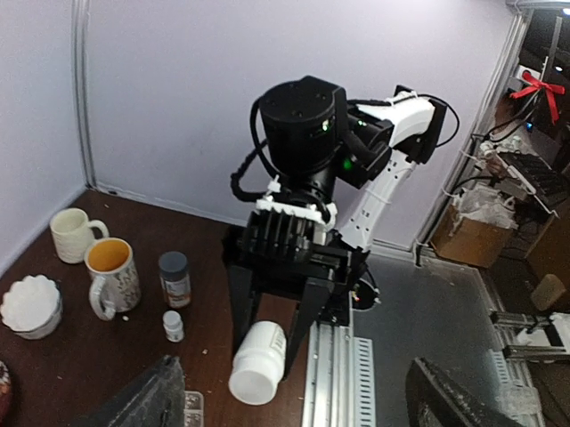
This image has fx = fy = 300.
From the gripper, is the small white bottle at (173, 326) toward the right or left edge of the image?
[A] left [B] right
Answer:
A
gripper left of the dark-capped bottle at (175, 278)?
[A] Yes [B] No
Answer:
B
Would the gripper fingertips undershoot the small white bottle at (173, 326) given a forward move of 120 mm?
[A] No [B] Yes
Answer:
B
